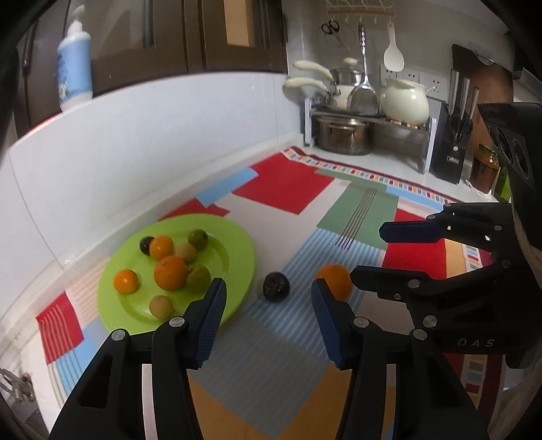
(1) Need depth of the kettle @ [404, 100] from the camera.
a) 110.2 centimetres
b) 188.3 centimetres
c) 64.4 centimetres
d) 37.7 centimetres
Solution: d
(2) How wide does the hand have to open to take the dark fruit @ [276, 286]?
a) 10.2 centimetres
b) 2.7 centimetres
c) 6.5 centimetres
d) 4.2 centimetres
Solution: b
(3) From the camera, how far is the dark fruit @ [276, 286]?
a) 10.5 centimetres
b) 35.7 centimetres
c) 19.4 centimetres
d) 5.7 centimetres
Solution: c
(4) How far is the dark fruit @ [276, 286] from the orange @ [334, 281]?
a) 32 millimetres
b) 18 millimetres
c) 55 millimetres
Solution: c
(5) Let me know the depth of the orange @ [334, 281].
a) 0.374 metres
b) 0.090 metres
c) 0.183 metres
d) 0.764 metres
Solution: c
